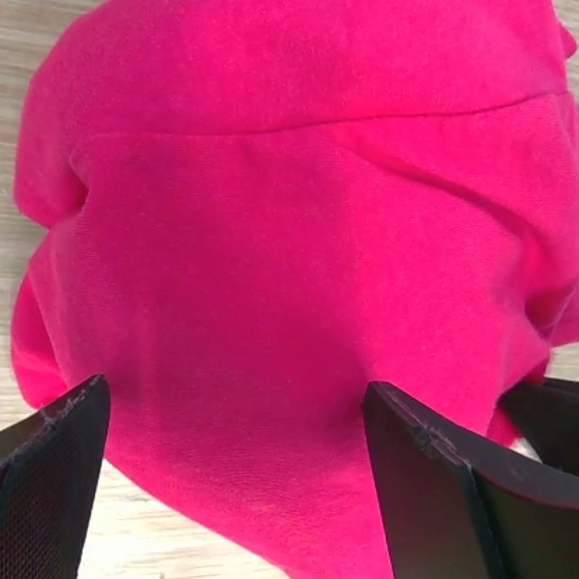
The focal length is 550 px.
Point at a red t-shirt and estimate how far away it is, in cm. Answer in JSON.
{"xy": [305, 192], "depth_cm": 14.2}
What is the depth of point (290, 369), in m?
0.147
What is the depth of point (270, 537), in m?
0.156
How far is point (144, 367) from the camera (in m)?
0.143
